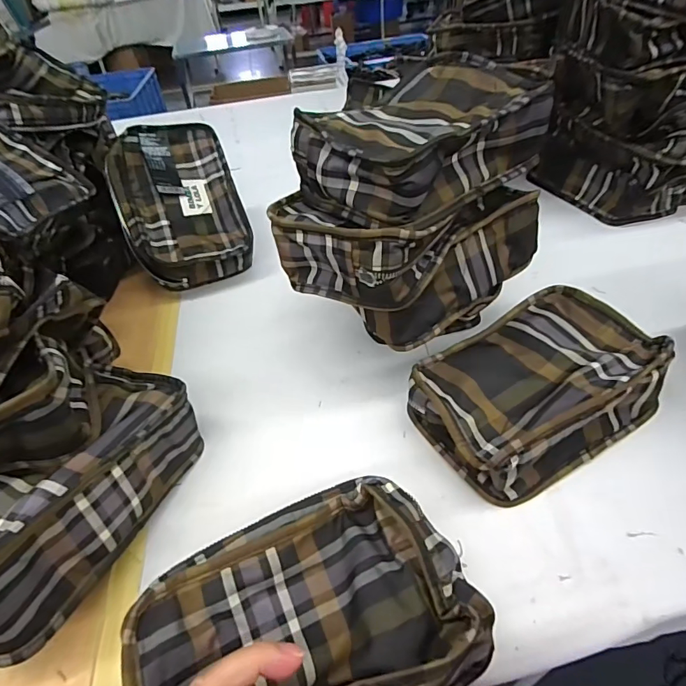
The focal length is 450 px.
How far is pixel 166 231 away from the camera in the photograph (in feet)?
1.73

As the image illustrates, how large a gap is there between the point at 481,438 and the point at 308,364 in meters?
0.19

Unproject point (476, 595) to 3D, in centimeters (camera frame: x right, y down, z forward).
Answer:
(7.6, 14.3, 25.2)

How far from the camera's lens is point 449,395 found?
1.099ft

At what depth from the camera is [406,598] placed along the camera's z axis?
24.5cm

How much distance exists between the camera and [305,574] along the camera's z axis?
10.78 inches

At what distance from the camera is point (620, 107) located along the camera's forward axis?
52.7 cm

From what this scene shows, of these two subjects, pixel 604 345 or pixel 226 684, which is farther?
pixel 604 345

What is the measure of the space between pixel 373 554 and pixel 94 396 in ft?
0.78

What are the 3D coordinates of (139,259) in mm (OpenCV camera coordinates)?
(-240, -99, 526)

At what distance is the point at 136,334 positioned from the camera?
1.668ft

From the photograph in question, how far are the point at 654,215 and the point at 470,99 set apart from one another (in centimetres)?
40.8

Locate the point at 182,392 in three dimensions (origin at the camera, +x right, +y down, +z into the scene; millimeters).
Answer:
(-124, 38, 343)

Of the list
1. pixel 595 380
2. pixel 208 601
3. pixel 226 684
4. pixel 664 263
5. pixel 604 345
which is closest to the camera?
pixel 226 684

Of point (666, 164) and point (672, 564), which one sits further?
point (666, 164)

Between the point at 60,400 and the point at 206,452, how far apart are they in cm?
12.6

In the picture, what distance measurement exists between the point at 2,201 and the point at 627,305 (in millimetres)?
707

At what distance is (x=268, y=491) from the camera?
1.154ft

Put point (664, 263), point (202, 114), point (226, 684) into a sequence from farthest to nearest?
point (202, 114), point (664, 263), point (226, 684)

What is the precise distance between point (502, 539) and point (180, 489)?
0.796ft

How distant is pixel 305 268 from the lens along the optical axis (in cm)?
35.9

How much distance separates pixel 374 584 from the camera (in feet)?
0.84

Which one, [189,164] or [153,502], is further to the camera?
[189,164]
